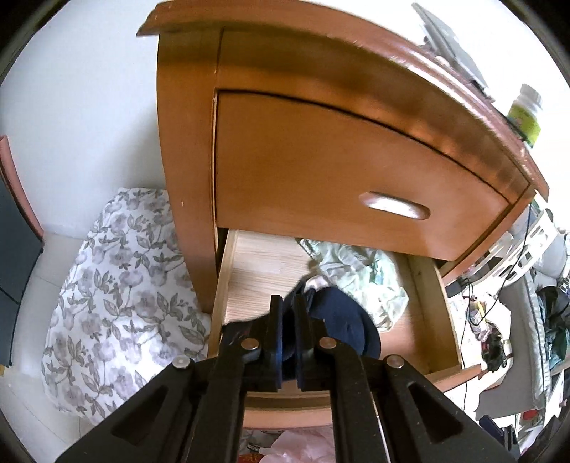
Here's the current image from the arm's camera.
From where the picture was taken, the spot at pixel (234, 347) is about 3 inches away.
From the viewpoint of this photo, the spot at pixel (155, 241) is 20 inches away.
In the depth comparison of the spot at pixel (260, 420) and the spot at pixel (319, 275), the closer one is the spot at pixel (260, 420).
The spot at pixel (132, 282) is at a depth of 17 inches.
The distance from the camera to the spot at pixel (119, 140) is 19 inches.
